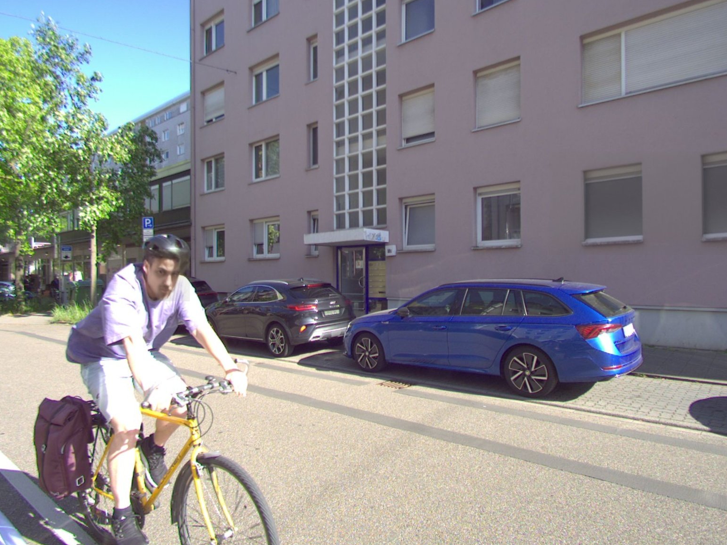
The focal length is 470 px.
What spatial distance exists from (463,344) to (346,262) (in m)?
8.73

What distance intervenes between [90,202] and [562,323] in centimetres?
1822

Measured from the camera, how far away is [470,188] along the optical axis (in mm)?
11409

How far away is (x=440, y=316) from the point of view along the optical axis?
6.84 m

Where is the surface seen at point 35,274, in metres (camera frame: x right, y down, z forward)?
(-29.06, 0.17, 41.42)

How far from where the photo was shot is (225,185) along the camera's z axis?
60.0 ft

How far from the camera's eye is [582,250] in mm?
9737

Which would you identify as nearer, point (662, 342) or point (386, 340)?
point (386, 340)

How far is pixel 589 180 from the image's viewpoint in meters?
9.89

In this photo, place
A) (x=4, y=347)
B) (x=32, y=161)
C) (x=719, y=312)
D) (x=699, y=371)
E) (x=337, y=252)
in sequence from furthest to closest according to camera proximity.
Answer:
(x=32, y=161) > (x=337, y=252) > (x=4, y=347) > (x=719, y=312) > (x=699, y=371)

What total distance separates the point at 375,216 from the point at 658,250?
22.9ft

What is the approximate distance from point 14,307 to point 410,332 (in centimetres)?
2216

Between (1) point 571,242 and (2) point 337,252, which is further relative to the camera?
(2) point 337,252

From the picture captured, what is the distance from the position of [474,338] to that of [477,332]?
0.10 m

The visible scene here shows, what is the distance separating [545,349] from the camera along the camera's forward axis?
19.4ft

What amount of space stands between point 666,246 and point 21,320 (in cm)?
2269

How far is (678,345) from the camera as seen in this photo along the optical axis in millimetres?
8710

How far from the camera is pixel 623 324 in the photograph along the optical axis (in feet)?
18.7

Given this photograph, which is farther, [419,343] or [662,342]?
[662,342]

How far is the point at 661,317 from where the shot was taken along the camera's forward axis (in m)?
8.83

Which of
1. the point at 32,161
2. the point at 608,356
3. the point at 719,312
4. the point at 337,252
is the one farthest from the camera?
the point at 32,161

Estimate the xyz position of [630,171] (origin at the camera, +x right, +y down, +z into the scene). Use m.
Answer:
(5.26, -1.93, 9.39)

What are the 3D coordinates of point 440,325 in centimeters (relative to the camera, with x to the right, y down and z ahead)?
(111, 74, 685)
